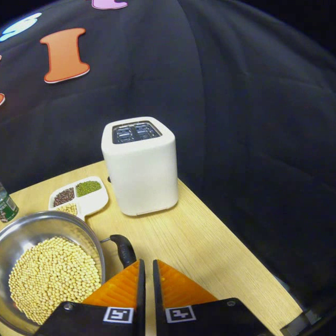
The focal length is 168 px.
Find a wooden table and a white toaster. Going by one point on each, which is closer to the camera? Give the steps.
Wooden table: at (223, 269), depth ~ 19.5 cm
White toaster: at (141, 165), depth ~ 24.6 cm
Comparison: 19.5 < 24.6
Closer to the camera: wooden table
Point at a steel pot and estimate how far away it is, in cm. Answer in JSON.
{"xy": [40, 269], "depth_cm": 21.9}
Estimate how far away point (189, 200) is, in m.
0.33
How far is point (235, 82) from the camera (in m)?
0.42
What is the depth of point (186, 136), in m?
0.68
